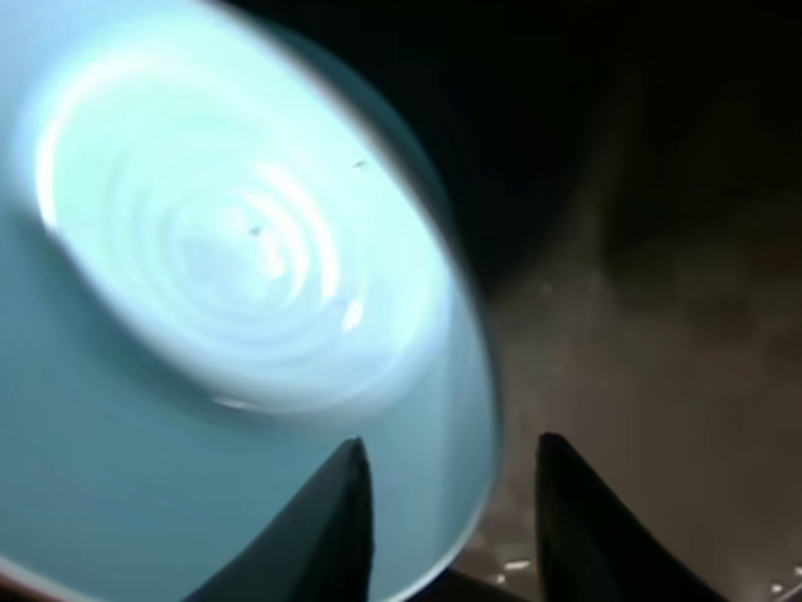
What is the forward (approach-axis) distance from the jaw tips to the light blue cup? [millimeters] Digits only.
23
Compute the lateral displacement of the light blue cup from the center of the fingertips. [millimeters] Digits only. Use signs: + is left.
79
